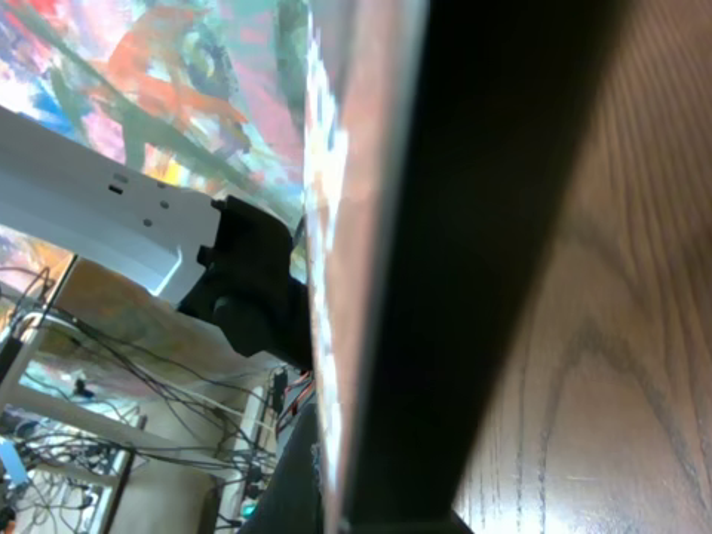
The distance between the lens and the point at [251, 217] is 34.0 cm.
In camera coordinates, the point at [656, 74] has a depth of 36.5 cm.
In the comparison between the point at [196, 482] and the point at [254, 272], the closer to the camera is the point at [254, 272].
The camera is separated from the point at [663, 288] by 28.4 cm.
